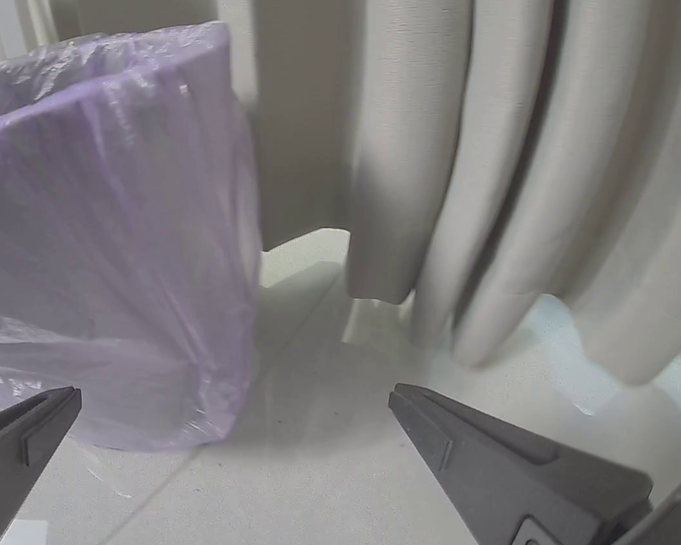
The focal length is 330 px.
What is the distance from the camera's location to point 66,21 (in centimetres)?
38.5

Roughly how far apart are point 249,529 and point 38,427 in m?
0.191

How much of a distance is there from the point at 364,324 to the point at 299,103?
20.4cm

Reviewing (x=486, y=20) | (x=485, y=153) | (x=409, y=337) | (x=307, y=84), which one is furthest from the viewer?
(x=409, y=337)

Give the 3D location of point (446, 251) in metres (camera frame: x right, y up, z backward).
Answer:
(0.072, 0.013, -0.232)

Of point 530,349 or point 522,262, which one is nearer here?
point 522,262

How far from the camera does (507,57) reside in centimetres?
14.1

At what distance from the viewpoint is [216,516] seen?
18.9 centimetres

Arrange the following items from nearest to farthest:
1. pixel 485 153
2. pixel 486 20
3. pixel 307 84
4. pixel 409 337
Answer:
pixel 486 20 → pixel 485 153 → pixel 307 84 → pixel 409 337

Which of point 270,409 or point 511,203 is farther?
point 270,409

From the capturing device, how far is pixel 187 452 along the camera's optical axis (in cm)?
21.4

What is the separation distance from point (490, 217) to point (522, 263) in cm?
3.7

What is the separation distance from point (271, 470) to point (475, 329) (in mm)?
176

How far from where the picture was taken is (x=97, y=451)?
7.64 inches

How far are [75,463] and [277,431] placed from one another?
0.156m

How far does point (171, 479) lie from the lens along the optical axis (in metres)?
0.198

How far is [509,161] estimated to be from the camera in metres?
0.173

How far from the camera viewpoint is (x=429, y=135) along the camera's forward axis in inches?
8.06

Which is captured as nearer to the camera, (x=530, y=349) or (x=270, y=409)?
(x=270, y=409)

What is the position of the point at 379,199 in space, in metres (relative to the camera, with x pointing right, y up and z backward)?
(0.030, 0.053, -0.251)

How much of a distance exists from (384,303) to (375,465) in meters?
0.149

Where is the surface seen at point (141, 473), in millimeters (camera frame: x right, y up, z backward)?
(-130, -151, -194)

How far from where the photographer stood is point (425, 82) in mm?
184
